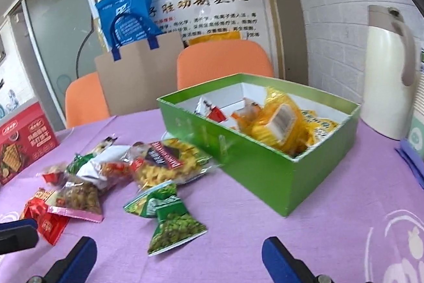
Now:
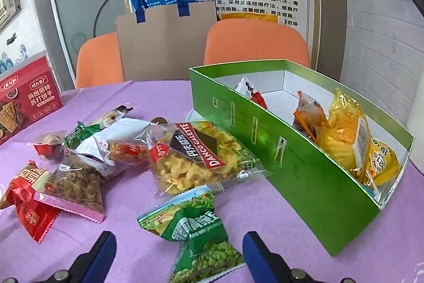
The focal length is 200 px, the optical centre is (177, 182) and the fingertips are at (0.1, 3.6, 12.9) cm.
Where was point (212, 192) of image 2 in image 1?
[176, 183]
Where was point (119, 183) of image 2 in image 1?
[112, 194]
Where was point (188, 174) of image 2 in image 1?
[159, 175]
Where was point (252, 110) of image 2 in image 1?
[200, 121]
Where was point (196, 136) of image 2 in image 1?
[164, 149]
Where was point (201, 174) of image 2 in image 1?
[168, 174]
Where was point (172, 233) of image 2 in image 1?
[146, 211]
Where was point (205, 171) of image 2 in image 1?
[170, 171]
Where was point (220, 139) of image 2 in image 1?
[182, 148]
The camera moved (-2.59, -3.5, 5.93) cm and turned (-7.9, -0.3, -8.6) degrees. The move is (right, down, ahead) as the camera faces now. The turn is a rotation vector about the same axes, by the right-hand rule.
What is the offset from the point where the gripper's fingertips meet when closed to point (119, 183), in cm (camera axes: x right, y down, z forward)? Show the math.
Same point in image 1: (112, 194)
Lens distortion: small
With the camera's turn undone = (112, 194) rotated by (7.9, 0.3, 8.6) degrees = (114, 157)
Shift in y = 157 - 183 = -26 px
Pixels from centre = 157 - 182 = -25 px
Depth = (focal length * move down - pixels from centre * move ahead) / shift = (200 * (-3.5) - (-25) * 5.93) / (-26) = (-700 - (-148.25)) / (-26) = -551.75 / (-26) = 21.2 cm
Right of the camera ≈ -6.4 cm
Down from the camera ≈ 0.2 cm
Offset = (right, down, depth) - fingertips = (-6.4, 0.2, 21.2) - (0.1, 3.6, 12.9) = (-6.5, -3.4, 8.3) cm
Is that point where the fingertips would close? no
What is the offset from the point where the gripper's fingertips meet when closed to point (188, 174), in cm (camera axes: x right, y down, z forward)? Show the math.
Same point in image 1: (159, 175)
Lens distortion: small
With the camera's turn undone = (159, 175) rotated by (7.9, 0.3, 8.6) degrees = (163, 145)
Shift in y = 145 - 174 = -29 px
Pixels from centre = 145 - 182 = -37 px
Depth = (focal length * move down - pixels from centre * move ahead) / shift = (200 * (-3.5) - (-37) * 5.93) / (-29) = (-700 - (-219.41)) / (-29) = -480.59 / (-29) = 16.6 cm
Right of the camera = (x - centre x) * depth / focal length = (188 - 177) * 16.6 / 200 = 0.9 cm
Down from the camera = (y - centre y) * depth / focal length = (174 - 182) * 16.6 / 200 = -0.7 cm
Offset = (right, down, depth) - fingertips = (0.9, -0.7, 16.6) - (0.1, 3.6, 12.9) = (0.8, -4.3, 3.7) cm
Is that point where the fingertips would close? no
